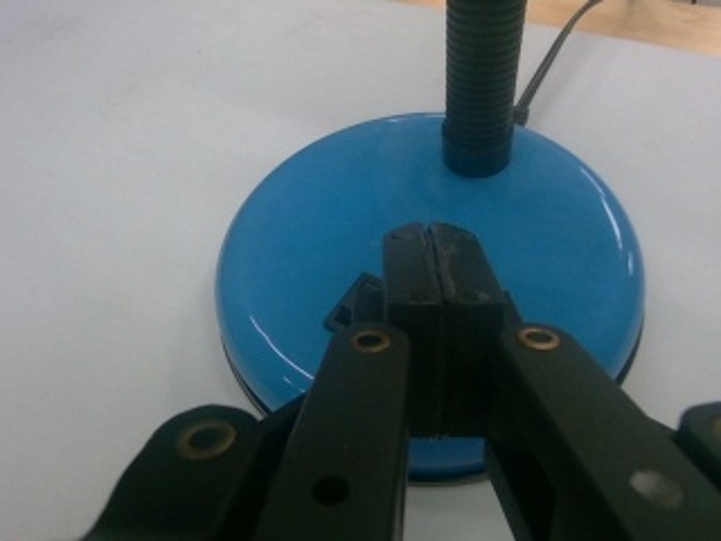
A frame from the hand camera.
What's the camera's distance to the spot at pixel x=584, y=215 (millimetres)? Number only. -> 155
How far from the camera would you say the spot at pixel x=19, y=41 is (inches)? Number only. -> 13
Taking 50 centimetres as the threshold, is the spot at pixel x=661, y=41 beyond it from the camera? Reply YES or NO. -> NO.
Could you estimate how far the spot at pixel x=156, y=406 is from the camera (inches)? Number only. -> 6
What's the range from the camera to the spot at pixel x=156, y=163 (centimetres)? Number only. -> 23
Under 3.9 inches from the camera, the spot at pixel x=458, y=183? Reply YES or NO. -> NO.
